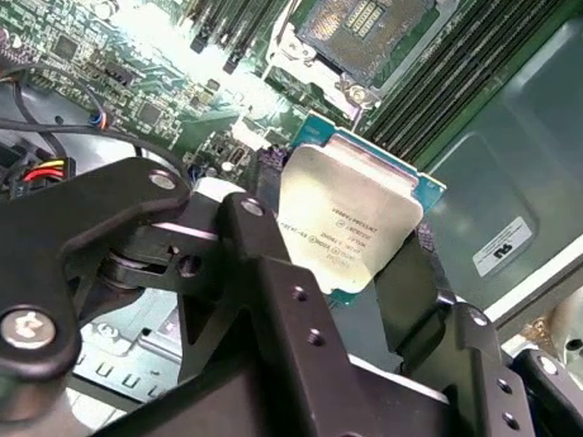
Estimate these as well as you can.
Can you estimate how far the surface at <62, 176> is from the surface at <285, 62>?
0.15 meters
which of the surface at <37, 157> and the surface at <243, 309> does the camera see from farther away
The surface at <37, 157>
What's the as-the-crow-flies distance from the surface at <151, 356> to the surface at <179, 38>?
0.19 meters
